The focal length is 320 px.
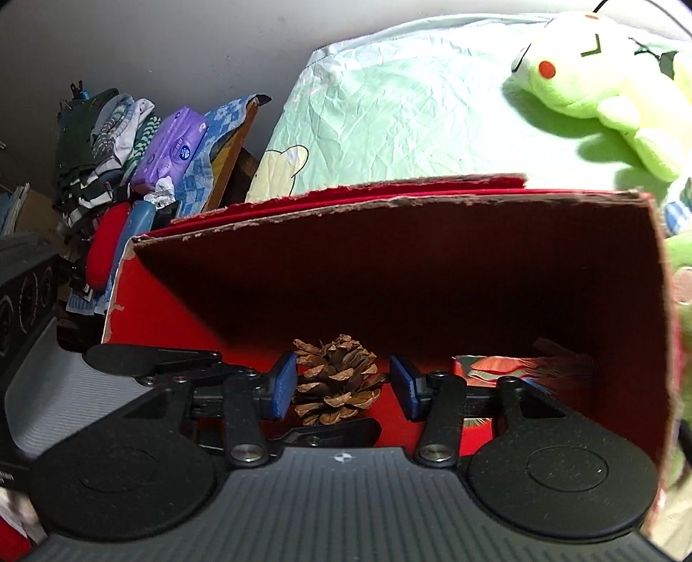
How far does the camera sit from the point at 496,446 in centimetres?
5.3

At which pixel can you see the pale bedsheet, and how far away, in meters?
(411, 108), 0.305 meters

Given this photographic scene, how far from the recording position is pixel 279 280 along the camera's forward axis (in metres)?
0.230

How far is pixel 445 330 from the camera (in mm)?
216

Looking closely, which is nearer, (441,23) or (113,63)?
(441,23)

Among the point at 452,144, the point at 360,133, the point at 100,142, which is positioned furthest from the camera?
the point at 100,142

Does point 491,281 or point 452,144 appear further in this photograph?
point 452,144

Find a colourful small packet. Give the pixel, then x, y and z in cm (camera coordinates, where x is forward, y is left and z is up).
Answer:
(515,368), at (15.3, -9.3, -4.8)

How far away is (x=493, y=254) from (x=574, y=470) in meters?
0.114

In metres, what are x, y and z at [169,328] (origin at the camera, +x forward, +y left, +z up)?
(0.231, 0.141, -0.039)

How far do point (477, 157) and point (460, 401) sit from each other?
244 millimetres

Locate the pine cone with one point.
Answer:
(336, 379)

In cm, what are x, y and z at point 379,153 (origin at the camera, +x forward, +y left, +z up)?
(30.0, -3.5, 12.4)

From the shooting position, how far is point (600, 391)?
0.377 ft

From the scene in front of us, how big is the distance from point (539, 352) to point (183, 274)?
0.853 ft

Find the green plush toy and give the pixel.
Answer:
(606, 82)

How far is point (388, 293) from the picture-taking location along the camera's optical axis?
21.9 centimetres

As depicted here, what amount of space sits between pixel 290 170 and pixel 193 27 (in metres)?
0.410

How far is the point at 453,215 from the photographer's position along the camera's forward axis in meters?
0.117

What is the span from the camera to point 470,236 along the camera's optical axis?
13.0 cm

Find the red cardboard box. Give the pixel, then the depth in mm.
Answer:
[433,268], 169 mm

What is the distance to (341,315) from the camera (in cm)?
25.4
